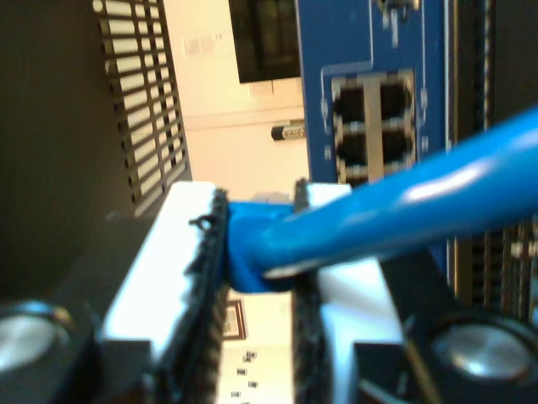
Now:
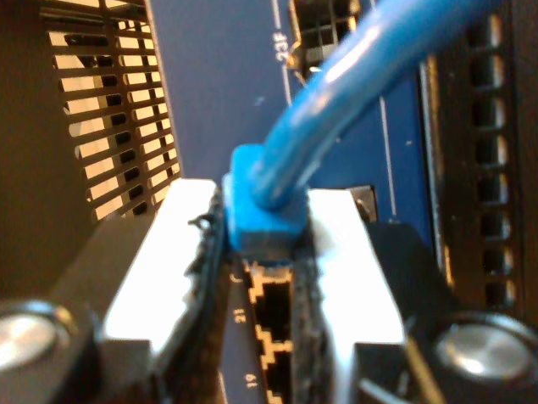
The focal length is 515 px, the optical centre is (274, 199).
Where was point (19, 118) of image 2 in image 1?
[71, 50]
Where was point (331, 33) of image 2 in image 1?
out of view
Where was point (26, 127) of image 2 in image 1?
[76, 59]
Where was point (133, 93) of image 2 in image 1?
[142, 41]
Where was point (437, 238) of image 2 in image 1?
[449, 95]
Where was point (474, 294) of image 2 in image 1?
[468, 122]
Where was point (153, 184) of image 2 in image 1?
[158, 125]
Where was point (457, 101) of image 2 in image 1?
[467, 15]
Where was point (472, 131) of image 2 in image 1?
[474, 31]
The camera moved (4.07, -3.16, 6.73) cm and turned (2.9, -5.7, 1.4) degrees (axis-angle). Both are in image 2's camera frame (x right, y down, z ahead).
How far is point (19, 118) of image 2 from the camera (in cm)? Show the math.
In image 1: (71, 50)
Lens distortion: small
Without the rotation = (71, 50) rotated by (-2.9, 5.7, -1.4) degrees = (127, 86)
Shift in x = 127 − 19 = 108 px
Pixels from centre = 127 − 274 = -147 px
Depth = (focal length × move right − pixels from centre × move ahead) / shift = (515 × 4.07 − (-147) × 6.73) / 108 = (2096.05 − (-989.31)) / 108 = 3085.36 / 108 = 28.6 cm
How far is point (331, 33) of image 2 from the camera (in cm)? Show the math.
In image 1: out of view, so can't triangulate
Depth by eye ≈ 8.5 cm
